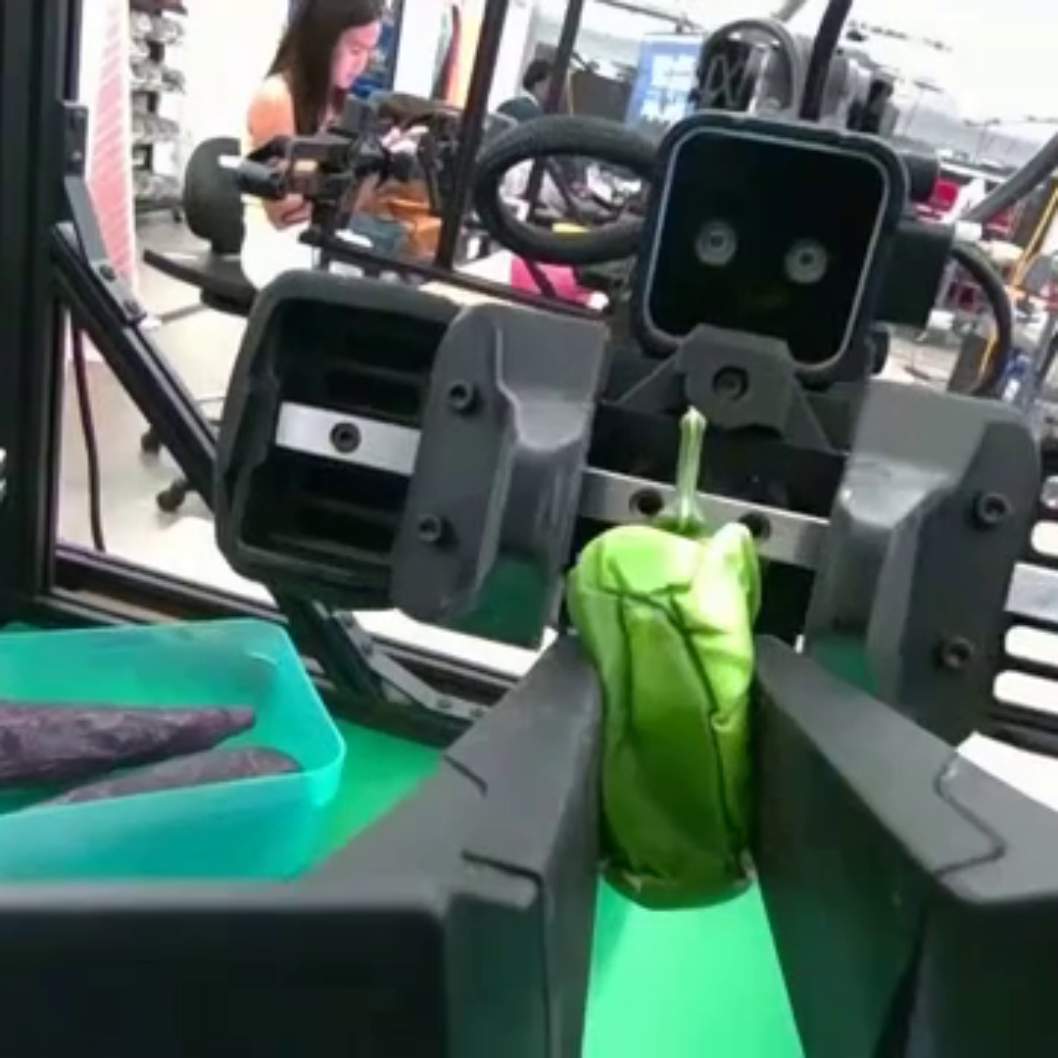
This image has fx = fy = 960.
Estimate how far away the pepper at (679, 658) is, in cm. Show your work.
Actual span ~ 1.7 cm
Edge pixels: (592, 658), (753, 658)
Apparent span = 753 - 592 = 161 px
Distance from the camera = focal length * actual span / apparent span = 960 * 1.7 / 161 = 10.1 cm
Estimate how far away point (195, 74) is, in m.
3.97
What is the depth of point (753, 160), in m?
0.18
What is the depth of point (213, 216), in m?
2.85
